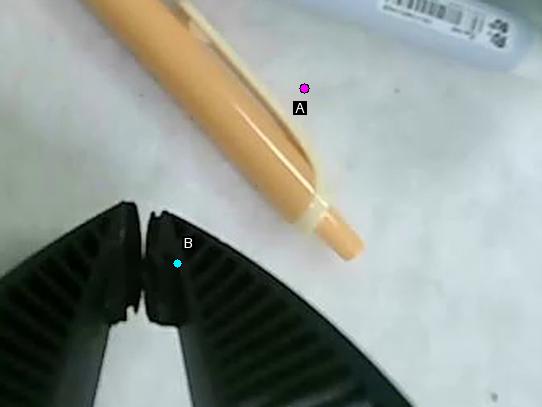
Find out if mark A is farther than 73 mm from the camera Yes
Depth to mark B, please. Approx. 115 mm
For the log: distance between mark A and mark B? Approx. 45 mm
